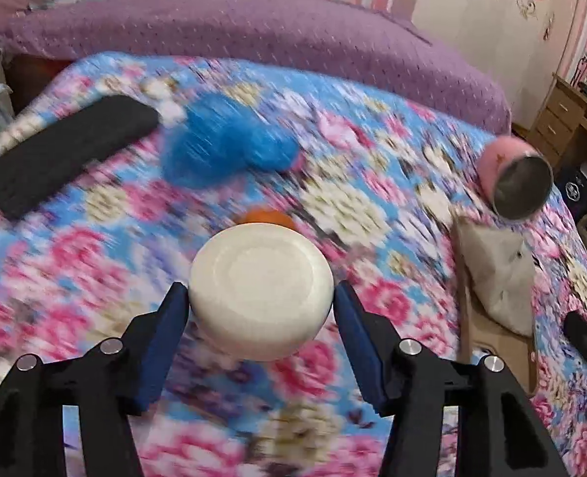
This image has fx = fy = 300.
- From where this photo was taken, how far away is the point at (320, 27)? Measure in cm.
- The depth is 76.1 cm.
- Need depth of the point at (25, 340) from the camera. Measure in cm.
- Roughly 10.1 cm.
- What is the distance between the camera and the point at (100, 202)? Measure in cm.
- Roughly 16.6 cm from the viewpoint.
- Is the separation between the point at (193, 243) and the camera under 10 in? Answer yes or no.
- yes
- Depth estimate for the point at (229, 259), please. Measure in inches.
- About 4.6 in from the camera.
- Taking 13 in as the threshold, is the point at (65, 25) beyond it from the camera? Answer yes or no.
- yes
